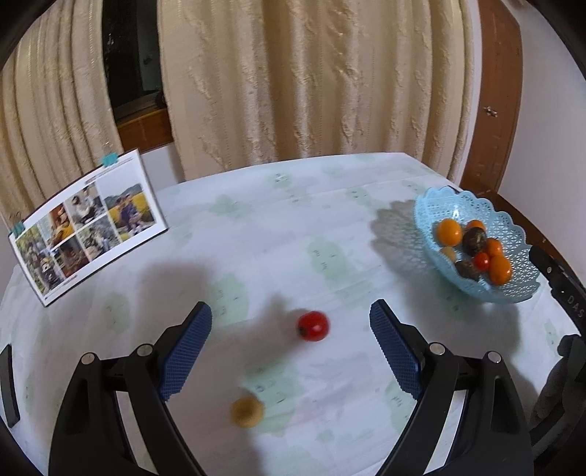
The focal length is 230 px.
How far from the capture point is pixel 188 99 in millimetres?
464

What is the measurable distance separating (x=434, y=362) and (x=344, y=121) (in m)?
0.679

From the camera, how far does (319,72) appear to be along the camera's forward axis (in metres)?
0.540

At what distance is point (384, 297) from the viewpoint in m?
0.220

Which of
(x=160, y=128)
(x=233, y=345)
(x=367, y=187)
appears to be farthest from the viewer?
(x=160, y=128)

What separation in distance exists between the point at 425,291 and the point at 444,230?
0.099 m

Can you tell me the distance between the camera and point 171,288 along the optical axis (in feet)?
0.791

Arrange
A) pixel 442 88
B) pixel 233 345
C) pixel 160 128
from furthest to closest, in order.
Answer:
1. pixel 442 88
2. pixel 160 128
3. pixel 233 345

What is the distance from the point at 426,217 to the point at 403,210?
6.2 cm

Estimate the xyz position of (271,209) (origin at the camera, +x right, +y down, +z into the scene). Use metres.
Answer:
(-0.029, -0.051, 0.350)

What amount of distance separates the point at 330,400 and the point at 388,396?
0.050 meters

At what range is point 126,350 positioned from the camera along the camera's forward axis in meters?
0.174

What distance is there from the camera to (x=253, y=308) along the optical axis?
22.1 cm

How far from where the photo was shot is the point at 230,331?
0.661 feet

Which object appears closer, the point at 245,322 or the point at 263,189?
the point at 245,322

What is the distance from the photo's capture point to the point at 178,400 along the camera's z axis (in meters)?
0.144

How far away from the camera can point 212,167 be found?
625mm

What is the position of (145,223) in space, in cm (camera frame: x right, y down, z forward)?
(-22.7, -2.8, 30.0)

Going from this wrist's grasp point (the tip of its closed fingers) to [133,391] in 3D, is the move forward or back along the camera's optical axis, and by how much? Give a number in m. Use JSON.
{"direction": "back", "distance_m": 0.086}

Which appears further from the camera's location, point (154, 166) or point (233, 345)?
point (154, 166)

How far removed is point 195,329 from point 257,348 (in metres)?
0.115

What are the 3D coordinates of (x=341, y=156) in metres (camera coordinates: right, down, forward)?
(0.113, -0.188, 0.463)

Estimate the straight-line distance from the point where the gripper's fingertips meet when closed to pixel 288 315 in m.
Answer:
0.092

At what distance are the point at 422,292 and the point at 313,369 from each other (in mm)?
148

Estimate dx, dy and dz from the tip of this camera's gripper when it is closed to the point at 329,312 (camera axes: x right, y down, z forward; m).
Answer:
(0.039, 0.035, 0.082)

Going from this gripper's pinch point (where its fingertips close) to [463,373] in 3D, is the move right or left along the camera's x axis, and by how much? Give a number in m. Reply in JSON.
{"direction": "right", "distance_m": 0.064}

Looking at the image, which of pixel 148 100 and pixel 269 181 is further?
pixel 148 100
